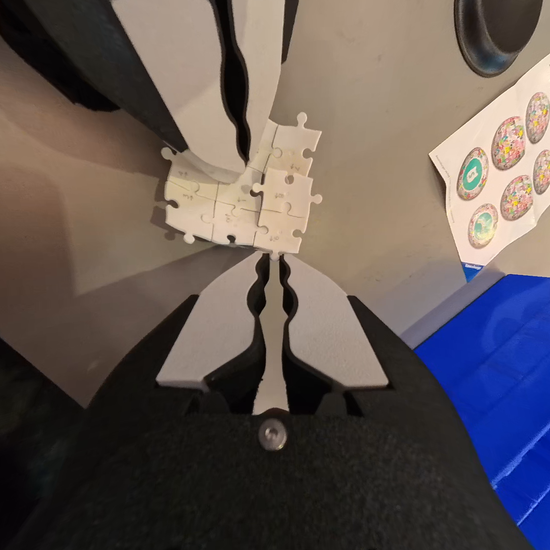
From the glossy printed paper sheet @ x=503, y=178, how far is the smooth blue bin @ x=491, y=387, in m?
roughly 0.201 m
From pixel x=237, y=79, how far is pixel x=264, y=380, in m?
roughly 0.190 m
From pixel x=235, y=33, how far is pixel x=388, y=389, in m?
roughly 0.117 m
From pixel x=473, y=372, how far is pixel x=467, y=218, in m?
roughly 0.144 m
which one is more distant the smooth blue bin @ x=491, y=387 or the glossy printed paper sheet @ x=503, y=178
Probably the glossy printed paper sheet.
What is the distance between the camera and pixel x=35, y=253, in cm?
12.1 cm or so.
